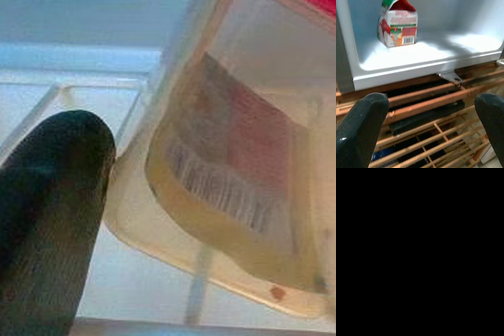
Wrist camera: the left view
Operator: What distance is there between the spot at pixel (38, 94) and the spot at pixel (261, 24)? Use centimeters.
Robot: 12.4 cm
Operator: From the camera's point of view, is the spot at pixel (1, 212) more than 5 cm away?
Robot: Yep
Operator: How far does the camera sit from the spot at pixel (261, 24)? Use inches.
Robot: 3.0 in
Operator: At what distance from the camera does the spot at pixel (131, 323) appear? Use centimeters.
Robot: 10.0 cm
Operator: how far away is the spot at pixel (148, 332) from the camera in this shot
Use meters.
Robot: 0.098 m
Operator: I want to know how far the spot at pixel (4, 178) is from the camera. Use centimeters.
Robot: 7.5 cm
